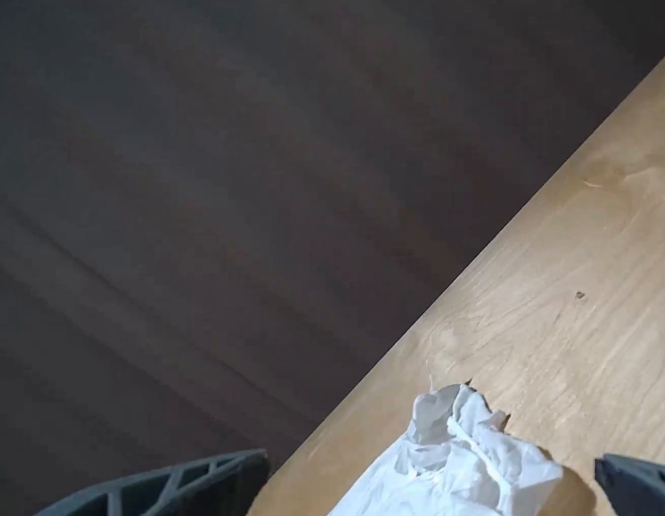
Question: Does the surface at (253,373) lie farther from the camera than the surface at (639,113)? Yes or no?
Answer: yes

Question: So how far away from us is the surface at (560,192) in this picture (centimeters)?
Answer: That's 37.1 centimeters.

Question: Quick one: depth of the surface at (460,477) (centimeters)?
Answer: Depth: 22.5 centimeters.

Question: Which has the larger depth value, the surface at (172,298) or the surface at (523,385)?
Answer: Farther: the surface at (172,298)

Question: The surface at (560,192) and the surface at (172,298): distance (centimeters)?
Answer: approx 89.0 centimeters

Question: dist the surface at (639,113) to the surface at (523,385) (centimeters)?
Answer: Just about 23.7 centimeters.

